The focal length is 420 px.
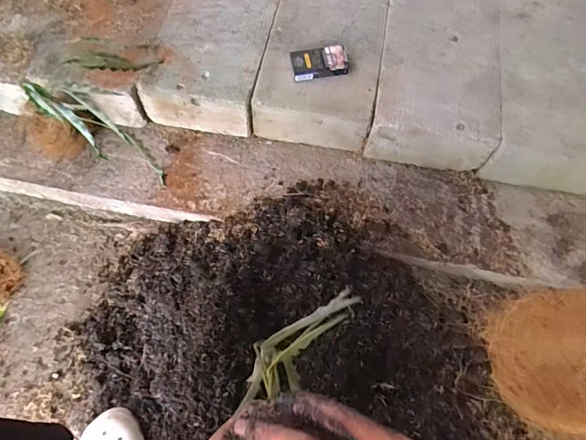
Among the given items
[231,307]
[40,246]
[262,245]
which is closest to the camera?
[231,307]

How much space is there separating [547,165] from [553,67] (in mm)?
176

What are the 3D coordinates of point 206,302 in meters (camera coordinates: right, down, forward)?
(-0.130, 0.122, 0.621)

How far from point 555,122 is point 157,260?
26.66 inches

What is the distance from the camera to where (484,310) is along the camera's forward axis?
2.321 ft

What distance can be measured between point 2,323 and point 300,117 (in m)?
0.615

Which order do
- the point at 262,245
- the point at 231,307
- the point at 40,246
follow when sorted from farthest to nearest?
the point at 40,246 > the point at 262,245 > the point at 231,307

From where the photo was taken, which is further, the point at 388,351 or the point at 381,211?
the point at 381,211

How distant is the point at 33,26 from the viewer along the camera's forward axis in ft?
2.481

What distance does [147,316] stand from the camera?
67.1 centimetres

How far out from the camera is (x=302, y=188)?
737 millimetres

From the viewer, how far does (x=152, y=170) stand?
753mm

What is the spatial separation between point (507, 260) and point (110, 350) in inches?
25.99

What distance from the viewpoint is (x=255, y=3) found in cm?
79.6

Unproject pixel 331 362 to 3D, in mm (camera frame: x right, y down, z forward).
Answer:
(58, 219, 651)

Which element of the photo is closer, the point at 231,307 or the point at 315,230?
the point at 231,307

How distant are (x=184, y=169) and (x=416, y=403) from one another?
54.1 centimetres

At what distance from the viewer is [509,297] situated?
69.4 cm

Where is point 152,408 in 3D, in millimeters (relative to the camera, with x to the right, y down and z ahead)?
(-208, 279, 612)

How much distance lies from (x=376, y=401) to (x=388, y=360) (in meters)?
0.064

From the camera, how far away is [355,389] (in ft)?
2.075

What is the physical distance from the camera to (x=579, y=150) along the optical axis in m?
0.667
